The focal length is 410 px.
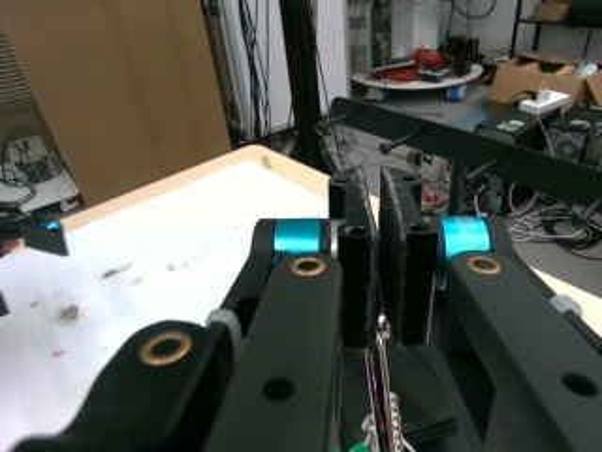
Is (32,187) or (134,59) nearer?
(134,59)

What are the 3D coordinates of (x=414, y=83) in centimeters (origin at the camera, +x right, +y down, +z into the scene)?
(75.3, -93.8, 263.7)

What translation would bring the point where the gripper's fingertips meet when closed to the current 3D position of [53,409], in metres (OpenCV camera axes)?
(-0.226, 0.148, 0.251)

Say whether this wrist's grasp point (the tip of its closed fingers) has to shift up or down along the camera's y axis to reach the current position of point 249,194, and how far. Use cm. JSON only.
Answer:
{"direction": "up", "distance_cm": 5.3}

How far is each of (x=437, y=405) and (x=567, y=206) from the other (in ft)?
5.117

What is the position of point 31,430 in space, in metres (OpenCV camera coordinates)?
(-0.216, 0.165, 0.349)

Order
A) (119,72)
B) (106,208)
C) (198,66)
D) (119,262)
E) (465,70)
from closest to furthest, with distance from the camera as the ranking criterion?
1. (119,262)
2. (106,208)
3. (119,72)
4. (198,66)
5. (465,70)

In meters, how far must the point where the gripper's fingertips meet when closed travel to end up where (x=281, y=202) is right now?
0.491

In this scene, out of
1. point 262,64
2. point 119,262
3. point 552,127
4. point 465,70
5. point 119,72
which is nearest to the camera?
point 119,262

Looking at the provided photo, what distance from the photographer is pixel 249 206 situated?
1.972 feet

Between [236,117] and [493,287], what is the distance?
2.176 m

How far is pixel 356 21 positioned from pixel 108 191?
190.1 centimetres

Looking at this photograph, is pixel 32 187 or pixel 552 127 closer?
pixel 552 127

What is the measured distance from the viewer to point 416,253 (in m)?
0.081

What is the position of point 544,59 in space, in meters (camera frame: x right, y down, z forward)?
(1.449, -0.992, 2.296)

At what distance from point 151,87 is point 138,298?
157.7 cm

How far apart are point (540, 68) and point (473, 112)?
44.0 cm

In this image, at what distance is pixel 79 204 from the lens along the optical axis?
194.4 centimetres

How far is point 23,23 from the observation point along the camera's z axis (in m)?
1.529

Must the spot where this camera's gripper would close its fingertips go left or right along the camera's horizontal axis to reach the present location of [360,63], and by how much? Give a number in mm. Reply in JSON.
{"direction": "right", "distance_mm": 402}

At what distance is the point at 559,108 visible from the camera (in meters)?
1.556

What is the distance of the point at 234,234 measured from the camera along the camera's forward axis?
0.544 m

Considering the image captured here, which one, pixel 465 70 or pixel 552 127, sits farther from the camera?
pixel 465 70

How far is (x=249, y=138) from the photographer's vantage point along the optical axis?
6.932 ft

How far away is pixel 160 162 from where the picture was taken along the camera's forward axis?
78.03 inches

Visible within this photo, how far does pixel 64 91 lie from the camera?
1.674 m

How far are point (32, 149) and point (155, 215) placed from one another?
1895mm
